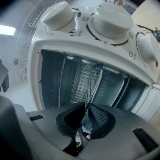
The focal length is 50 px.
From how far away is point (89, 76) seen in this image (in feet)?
0.97

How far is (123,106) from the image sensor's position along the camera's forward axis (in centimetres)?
10.1

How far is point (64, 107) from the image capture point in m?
0.07

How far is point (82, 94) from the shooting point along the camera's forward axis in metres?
0.33

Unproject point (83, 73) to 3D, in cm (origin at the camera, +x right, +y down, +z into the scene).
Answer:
(2.0, -4.0, 30.0)

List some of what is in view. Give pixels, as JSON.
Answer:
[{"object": "wire rack", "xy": [92, 89]}]

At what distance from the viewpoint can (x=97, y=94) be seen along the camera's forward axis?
0.29m

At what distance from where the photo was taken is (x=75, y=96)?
0.35 metres

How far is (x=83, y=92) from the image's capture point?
330 millimetres

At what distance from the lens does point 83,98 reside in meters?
0.34

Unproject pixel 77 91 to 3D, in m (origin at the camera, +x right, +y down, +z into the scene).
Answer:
(-0.017, 0.086, 0.337)
